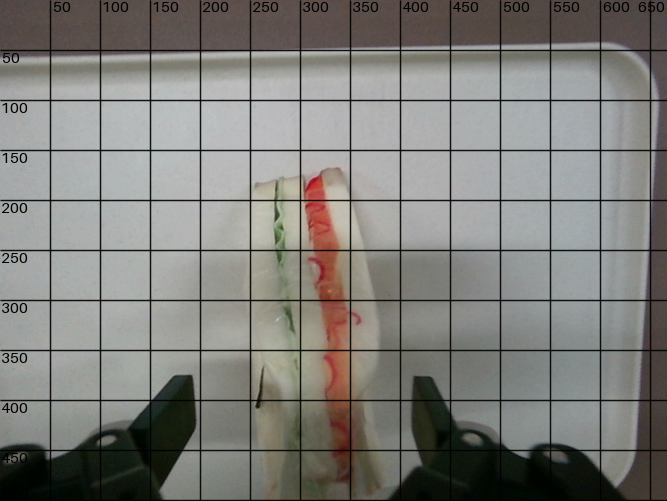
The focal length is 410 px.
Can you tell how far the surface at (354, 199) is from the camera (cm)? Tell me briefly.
I'd say 21.3 centimetres.

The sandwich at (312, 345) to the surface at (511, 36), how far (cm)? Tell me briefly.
The distance is about 18.8 centimetres.

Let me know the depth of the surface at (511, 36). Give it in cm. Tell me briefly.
It's about 21.0 centimetres away.

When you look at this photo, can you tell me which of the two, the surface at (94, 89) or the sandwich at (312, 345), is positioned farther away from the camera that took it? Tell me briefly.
I think the surface at (94, 89).

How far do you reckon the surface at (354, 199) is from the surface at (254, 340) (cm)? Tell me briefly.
Looks like 8.9 centimetres.

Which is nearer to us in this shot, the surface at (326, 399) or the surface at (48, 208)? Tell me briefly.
That's the surface at (326, 399).

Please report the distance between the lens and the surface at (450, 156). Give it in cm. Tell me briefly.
About 21.5 centimetres.

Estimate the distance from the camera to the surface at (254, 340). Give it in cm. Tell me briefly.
That's 17.2 centimetres.

